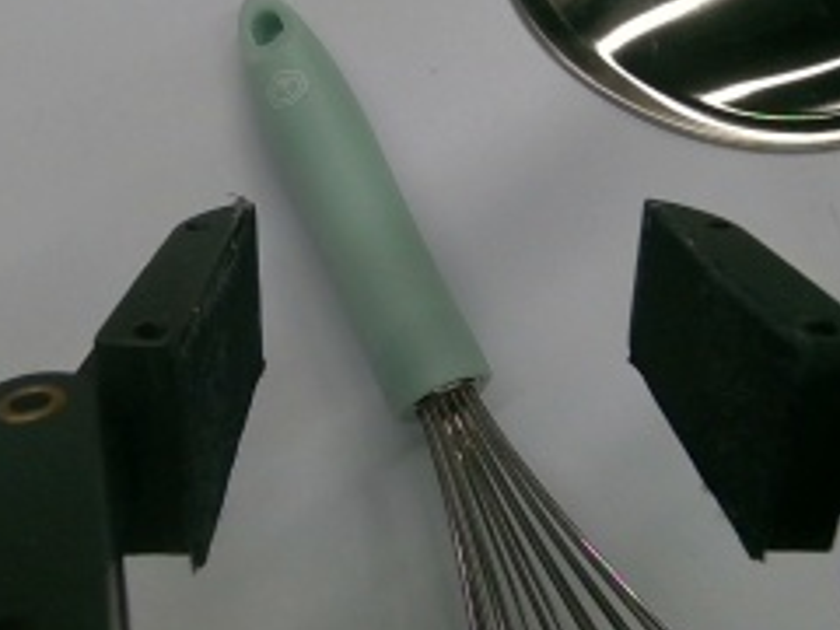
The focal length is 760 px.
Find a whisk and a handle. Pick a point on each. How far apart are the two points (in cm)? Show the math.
Whisk: pixel (544, 589), depth ≈ 15.3 cm
Handle: pixel (414, 330), depth ≈ 15.5 cm
Offset across the image ≈ 5.8 cm
Depth offset = 15.5 - 15.3 = 0.2 cm
Total distance = sqrt(offset across the image^2 + depth offset^2) = sqrt(5.8^2 + 0.2^2) = 5.8 cm
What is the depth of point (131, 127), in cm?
20.8
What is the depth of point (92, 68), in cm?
21.7
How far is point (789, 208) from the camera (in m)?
0.198
